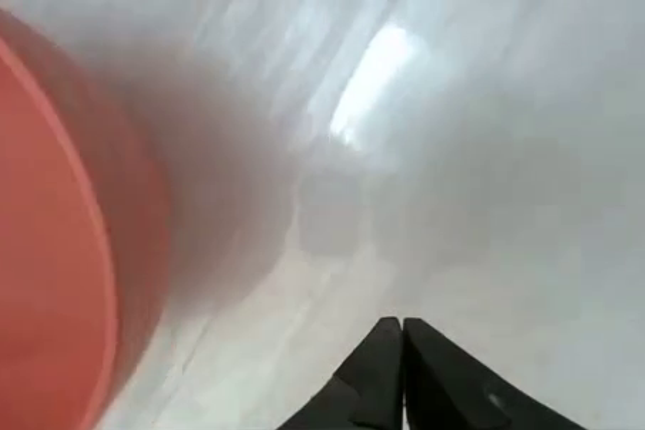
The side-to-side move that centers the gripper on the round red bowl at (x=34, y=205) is 12.6 centimeters left.
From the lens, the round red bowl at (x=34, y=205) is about 16.3 centimeters away.
